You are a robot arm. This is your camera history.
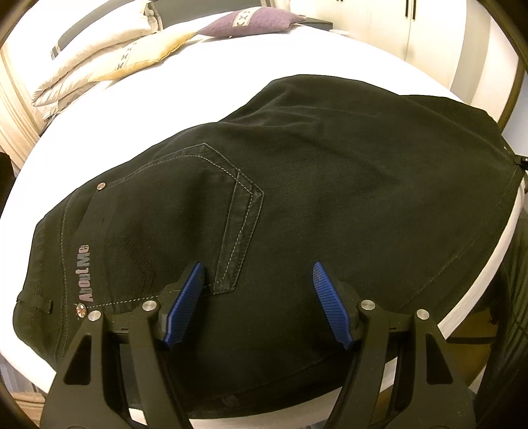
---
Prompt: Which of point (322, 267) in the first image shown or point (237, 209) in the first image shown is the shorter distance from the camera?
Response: point (322, 267) in the first image shown

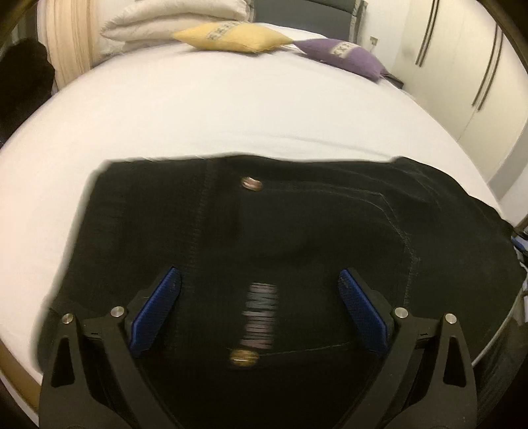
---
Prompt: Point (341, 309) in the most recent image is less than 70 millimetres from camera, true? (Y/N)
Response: N.

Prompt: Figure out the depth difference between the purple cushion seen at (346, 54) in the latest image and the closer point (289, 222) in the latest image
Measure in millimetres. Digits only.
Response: 472

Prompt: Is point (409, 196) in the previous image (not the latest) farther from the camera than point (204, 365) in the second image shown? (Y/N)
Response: Y.

